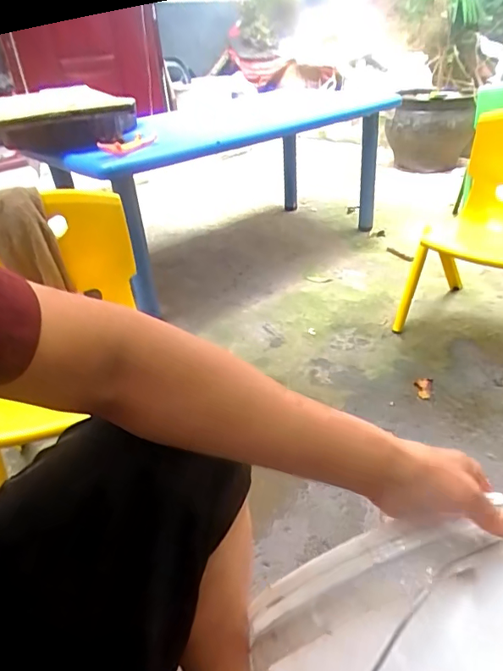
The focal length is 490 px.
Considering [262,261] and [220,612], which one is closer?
[220,612]

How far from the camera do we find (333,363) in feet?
4.020

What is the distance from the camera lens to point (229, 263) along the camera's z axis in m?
1.666

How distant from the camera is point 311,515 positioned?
834 mm

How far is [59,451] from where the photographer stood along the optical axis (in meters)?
0.420

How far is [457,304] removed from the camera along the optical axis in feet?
4.558

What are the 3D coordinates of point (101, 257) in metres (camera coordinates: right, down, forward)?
(-0.267, -0.139, 0.868)

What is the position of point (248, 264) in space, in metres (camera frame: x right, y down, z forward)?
(-0.010, -0.238, 1.647)

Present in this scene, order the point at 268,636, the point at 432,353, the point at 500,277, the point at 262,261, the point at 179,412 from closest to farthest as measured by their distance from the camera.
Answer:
the point at 179,412, the point at 268,636, the point at 432,353, the point at 500,277, the point at 262,261

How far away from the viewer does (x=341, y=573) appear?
39.6 cm

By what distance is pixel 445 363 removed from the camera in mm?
1157

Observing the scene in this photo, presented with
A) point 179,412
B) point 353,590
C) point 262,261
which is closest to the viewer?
point 179,412

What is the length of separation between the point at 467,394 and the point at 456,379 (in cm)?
6.4

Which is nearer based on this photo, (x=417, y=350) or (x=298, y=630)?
(x=298, y=630)

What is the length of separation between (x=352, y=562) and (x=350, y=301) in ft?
3.685

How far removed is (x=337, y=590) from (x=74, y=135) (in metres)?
1.177

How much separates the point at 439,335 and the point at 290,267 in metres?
0.556

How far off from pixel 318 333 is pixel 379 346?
0.532 feet

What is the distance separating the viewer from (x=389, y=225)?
77.58 inches

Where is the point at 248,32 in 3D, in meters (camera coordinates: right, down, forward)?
(-0.015, -1.511, 2.439)

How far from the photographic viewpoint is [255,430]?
35.1 cm

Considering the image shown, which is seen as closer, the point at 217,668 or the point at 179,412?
the point at 179,412

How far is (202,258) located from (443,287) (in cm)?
80.4
